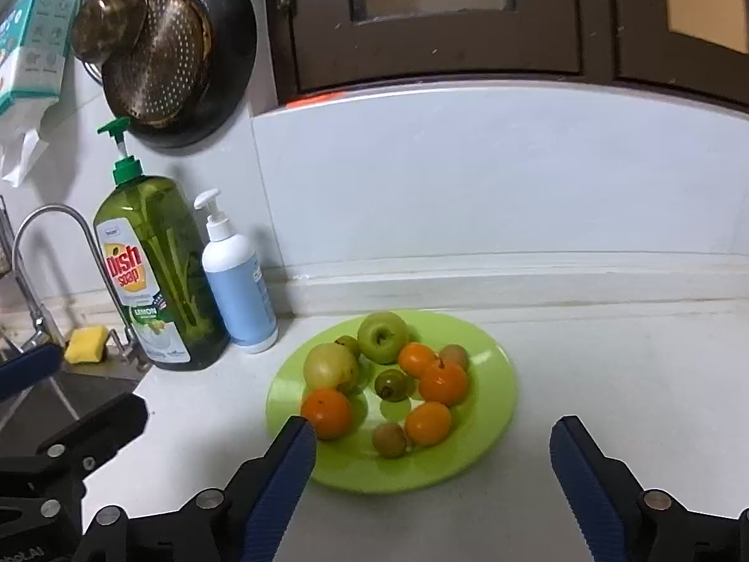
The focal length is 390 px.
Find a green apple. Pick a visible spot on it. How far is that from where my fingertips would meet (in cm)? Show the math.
Where the fingertips would meet: at (435, 421), depth ≈ 12.9 cm
Green apple: at (383, 333), depth ≈ 35.7 cm
Forward = object depth - fingertip depth = 35.7 - 12.9 = 22.8 cm
Right of the fingertips ≈ -4.6 cm
Down from the fingertips ≈ -1.8 cm
Total distance = √(forward² + right² + down²) = √(22.8² + (-4.6)² + (-1.8)²) = 23.3 cm
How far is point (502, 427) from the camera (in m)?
0.281
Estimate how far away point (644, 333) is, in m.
0.390
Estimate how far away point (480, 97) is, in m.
0.336
